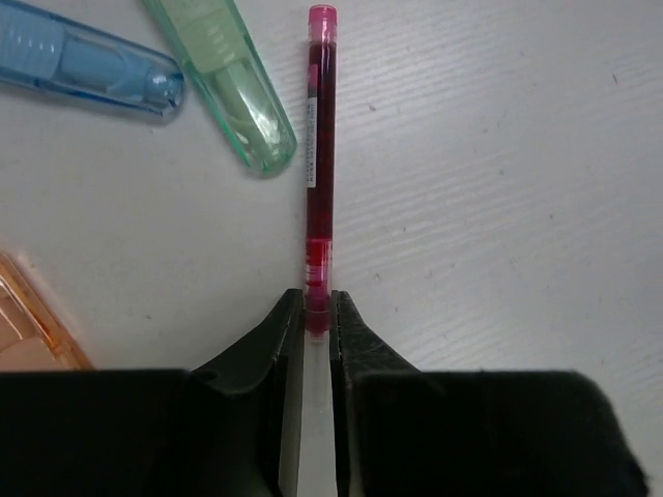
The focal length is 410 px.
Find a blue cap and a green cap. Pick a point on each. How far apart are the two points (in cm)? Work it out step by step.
Blue cap: at (98, 67), depth ≈ 13.0 cm
Green cap: at (228, 83), depth ≈ 13.5 cm
Offset across the image ≈ 4.1 cm
Depth offset = 13.5 − 13.0 = 0.5 cm
Distance = √(offset across the image² + depth offset²) = √(4.1² + 0.5²) = 4.1 cm
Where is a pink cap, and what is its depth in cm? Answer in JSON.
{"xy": [323, 23], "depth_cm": 13.7}
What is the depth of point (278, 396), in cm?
6.7
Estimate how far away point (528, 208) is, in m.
0.161
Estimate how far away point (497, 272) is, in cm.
16.2
